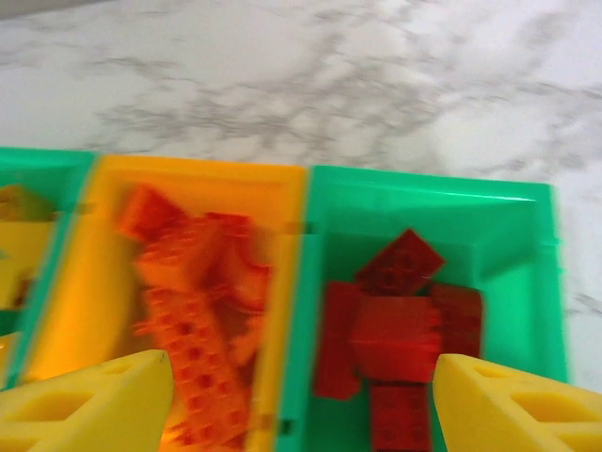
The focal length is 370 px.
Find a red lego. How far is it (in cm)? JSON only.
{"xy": [400, 270], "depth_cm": 22.6}
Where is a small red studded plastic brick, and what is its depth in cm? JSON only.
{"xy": [396, 336], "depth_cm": 18.2}
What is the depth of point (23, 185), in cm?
24.3
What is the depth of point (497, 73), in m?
0.29
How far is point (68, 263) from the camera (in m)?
0.19
